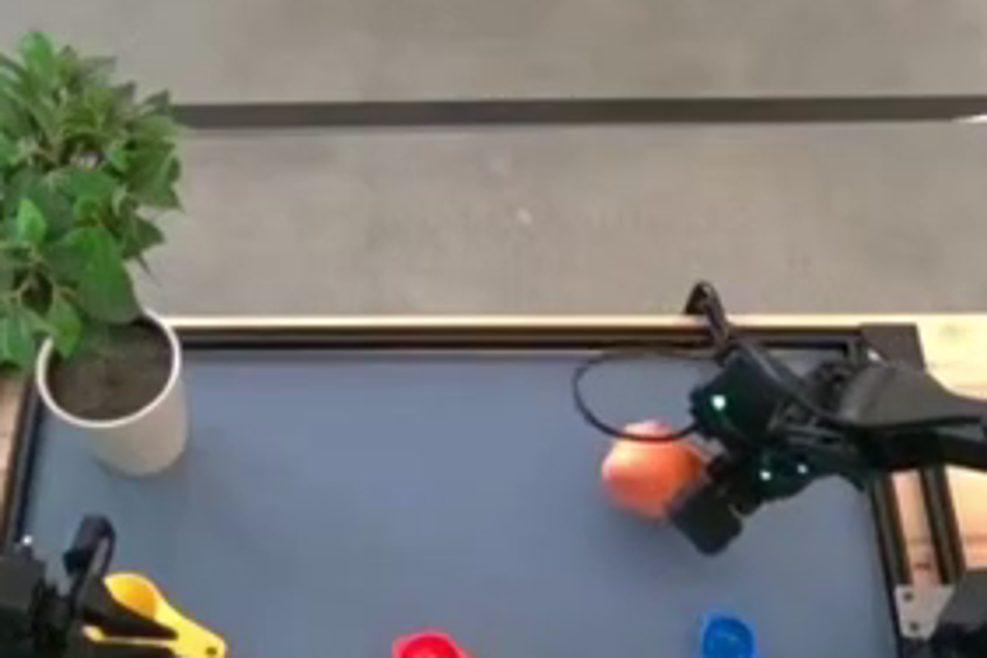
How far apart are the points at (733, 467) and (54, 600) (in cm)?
57.1
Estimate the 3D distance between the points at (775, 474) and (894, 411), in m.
0.140
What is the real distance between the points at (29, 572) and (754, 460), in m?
0.577
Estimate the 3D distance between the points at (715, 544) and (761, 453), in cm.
8.6
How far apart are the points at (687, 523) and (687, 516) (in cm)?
0.6
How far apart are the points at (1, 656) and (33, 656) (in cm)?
2.6
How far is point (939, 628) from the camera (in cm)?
91.8
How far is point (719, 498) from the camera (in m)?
0.943
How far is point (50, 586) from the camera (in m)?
0.850
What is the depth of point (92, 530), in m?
0.877
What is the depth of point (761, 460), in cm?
91.3
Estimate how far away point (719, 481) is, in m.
0.959
